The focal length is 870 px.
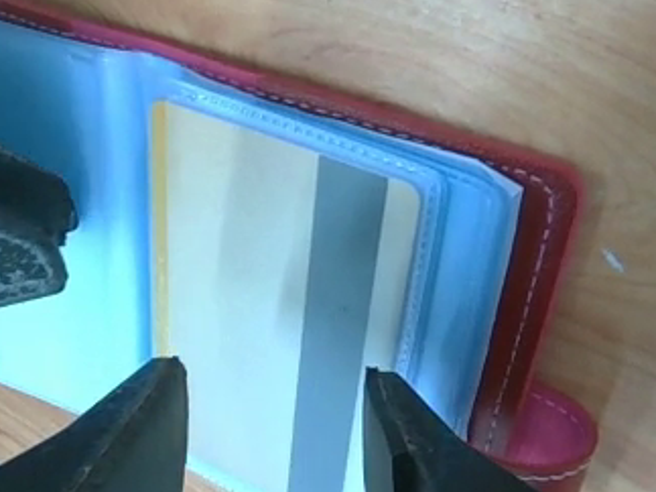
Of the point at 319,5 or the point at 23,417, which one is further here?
the point at 23,417

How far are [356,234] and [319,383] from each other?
0.113 ft

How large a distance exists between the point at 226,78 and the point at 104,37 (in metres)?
0.03

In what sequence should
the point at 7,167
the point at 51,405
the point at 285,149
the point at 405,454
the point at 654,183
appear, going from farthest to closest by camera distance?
the point at 51,405, the point at 7,167, the point at 285,149, the point at 654,183, the point at 405,454

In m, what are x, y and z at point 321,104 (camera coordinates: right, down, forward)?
(-0.001, -0.023, 0.146)

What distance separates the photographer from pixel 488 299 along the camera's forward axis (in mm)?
141

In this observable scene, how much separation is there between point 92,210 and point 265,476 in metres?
0.07

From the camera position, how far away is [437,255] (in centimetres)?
14.4

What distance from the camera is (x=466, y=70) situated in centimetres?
13.5

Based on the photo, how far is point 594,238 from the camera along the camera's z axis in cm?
13.6

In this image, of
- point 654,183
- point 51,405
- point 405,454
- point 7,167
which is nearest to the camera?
point 405,454

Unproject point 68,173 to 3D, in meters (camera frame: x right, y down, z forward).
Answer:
(-0.054, -0.015, 0.181)

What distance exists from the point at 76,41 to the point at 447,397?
9.6 centimetres

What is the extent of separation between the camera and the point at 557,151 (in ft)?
0.43

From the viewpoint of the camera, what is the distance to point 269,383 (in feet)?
0.57

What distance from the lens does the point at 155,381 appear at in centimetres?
12.8

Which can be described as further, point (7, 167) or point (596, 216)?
point (7, 167)

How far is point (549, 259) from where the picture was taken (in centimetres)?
13.8

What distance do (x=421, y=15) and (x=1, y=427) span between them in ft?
0.64

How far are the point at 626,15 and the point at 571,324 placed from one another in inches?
1.99

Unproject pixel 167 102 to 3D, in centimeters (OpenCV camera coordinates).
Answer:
(-2.9, -2.6, 15.7)

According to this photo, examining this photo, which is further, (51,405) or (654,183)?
(51,405)

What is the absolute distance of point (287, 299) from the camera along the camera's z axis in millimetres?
163
